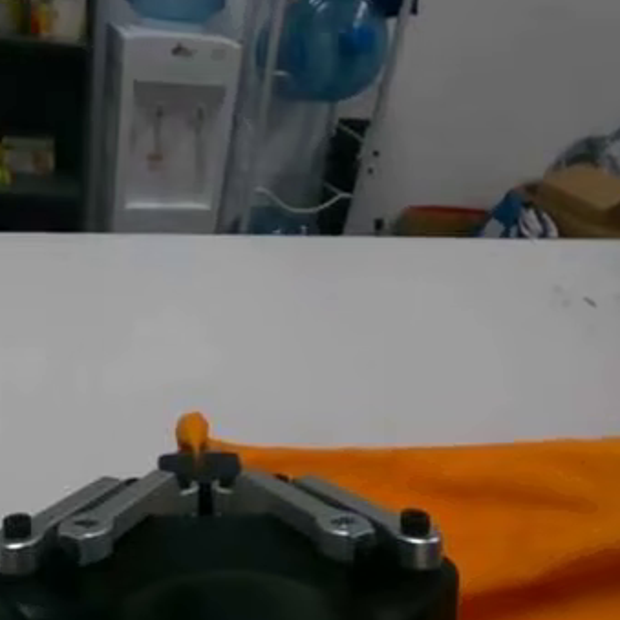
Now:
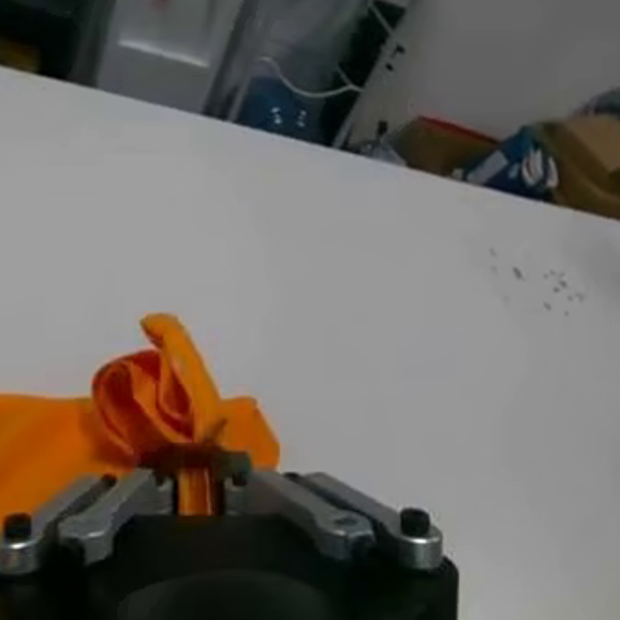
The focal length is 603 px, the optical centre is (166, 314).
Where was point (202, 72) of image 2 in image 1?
[204, 213]
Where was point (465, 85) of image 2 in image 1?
[441, 169]
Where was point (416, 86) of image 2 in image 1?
[400, 182]
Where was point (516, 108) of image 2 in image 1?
[495, 178]
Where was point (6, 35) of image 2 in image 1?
[20, 225]
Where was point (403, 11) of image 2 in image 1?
[367, 123]
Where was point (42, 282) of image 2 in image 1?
[182, 400]
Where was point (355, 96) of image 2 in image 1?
[347, 202]
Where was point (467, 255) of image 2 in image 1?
[536, 298]
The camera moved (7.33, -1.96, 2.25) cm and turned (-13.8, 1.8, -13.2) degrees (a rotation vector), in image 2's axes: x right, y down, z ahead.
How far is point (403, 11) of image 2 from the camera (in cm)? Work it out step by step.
In image 1: (367, 123)
Lens distortion: small
Corrected for the turn = (367, 123) rotated by (13.8, -1.8, 13.2) degrees = (425, 8)
Disparity in x = 425 - 403 = 22 px
Pixels from centre = 425 - 166 = 259 px
Depth = (focal length * move right - pixels from centre * move ahead) / disparity = (603 * 7.33 - 259 * 2.25) / 22 = (4419.99 - 582.75) / 22 = 3837.24 / 22 = 174.4 cm
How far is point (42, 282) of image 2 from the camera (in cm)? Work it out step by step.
In image 1: (182, 400)
Lens distortion: small
Corrected for the turn = (182, 400) rotated by (13.8, -1.8, 13.2) degrees = (160, 254)
Disparity in x = 160 - 42 = 118 px
Pixels from centre = 160 - 166 = -6 px
Depth = (focal length * move right - pixels from centre * move ahead) / disparity = (603 * 7.33 - (-6) * 2.25) / 118 = (4419.99 - (-13.5)) / 118 = 4433.49 / 118 = 37.6 cm
